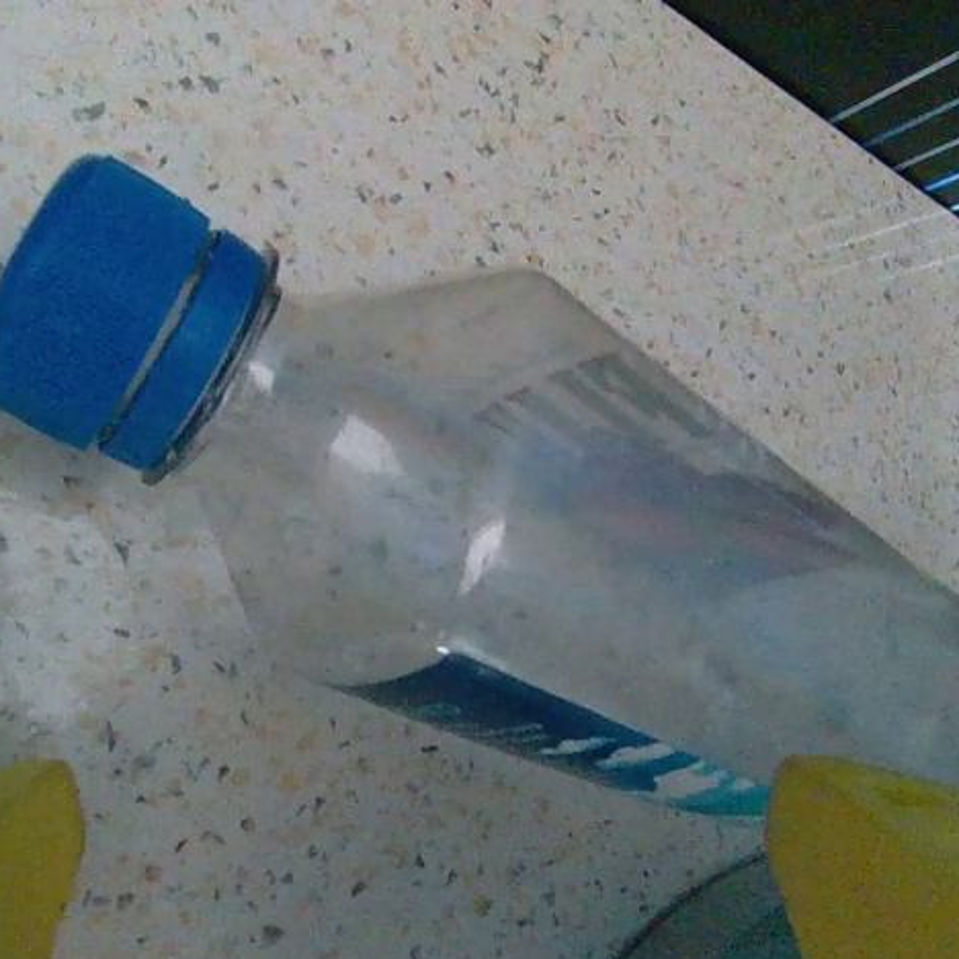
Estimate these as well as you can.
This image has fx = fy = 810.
Q: Reading the picture as a north-up map, is the blue cap seen at (123, 306) further north than the bottle seen at (482, 521)?
[A] yes
[B] no
A: A
Q: Scanning upward from the bottom edge of the image, which of the bottle seen at (482, 521) or the blue cap seen at (123, 306) do you hit first?
[A] the blue cap
[B] the bottle
A: B
